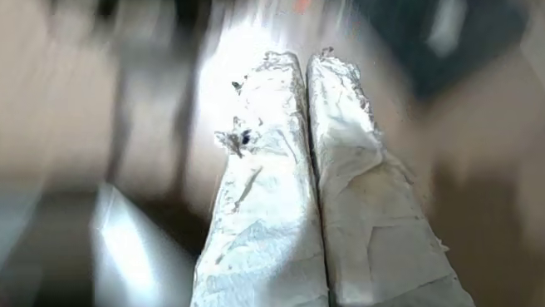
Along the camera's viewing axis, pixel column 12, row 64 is seven hundred eighty-five millimetres out.
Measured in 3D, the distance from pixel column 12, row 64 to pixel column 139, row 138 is two hundred twenty-eight millimetres.
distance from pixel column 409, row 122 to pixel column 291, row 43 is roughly one hundred ninety-one millimetres
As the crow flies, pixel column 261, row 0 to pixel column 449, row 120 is three hundred one millimetres.
